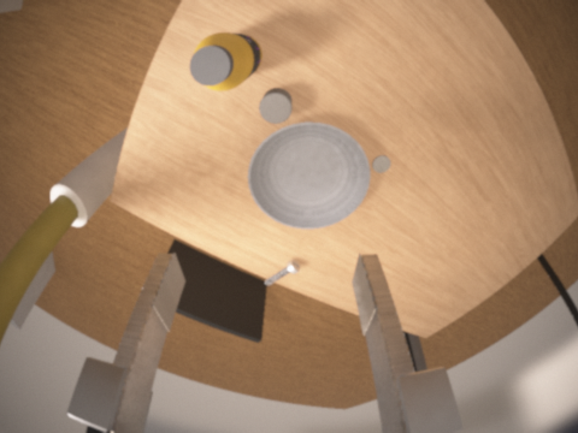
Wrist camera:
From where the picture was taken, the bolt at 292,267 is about 16.3 in away.
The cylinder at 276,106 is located 7.2 in from the end effector's fingertips.
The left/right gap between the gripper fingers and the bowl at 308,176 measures 1.6 in right.
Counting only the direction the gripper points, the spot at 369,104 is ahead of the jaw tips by 8.0 in.
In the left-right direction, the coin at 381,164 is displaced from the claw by 5.2 in right.
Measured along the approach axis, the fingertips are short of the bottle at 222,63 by 3.8 in.
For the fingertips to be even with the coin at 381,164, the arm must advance 8.0 in.
